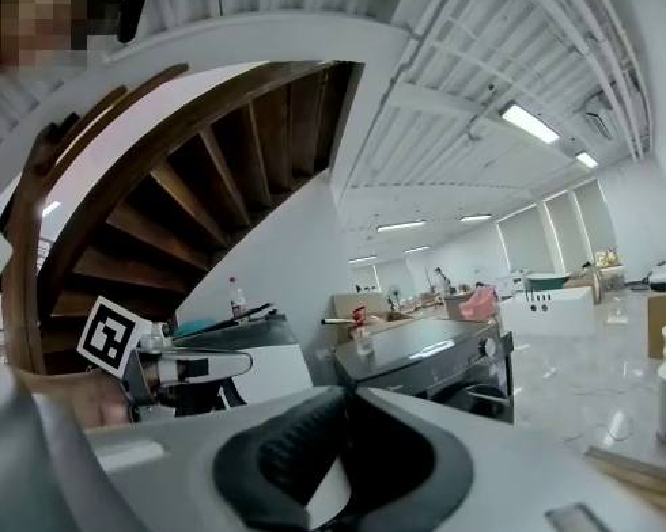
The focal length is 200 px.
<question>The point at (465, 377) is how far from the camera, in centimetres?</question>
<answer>54.1</answer>
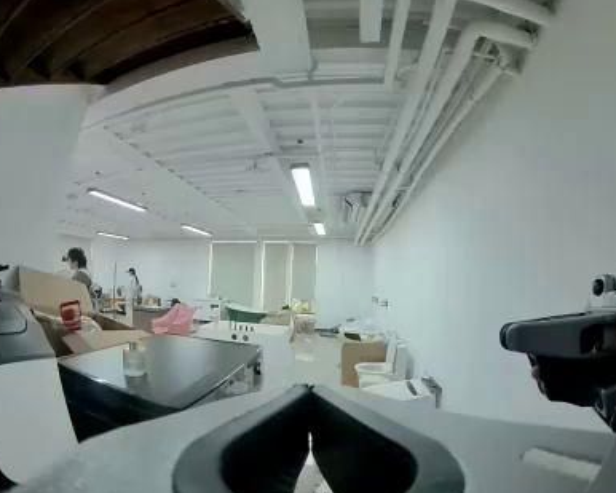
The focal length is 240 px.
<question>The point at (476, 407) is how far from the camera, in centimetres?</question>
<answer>118.9</answer>
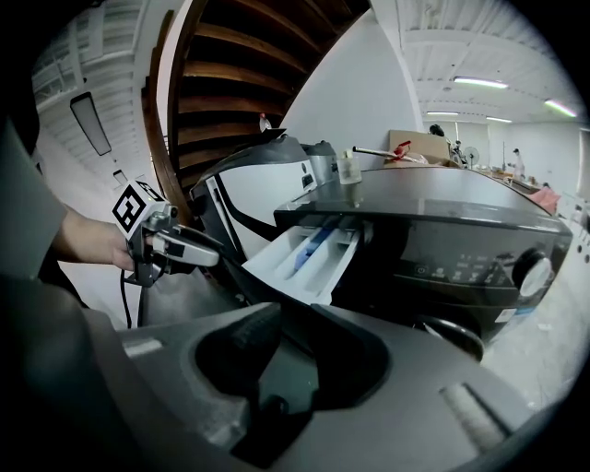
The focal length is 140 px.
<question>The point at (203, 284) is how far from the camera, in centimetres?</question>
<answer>162.7</answer>
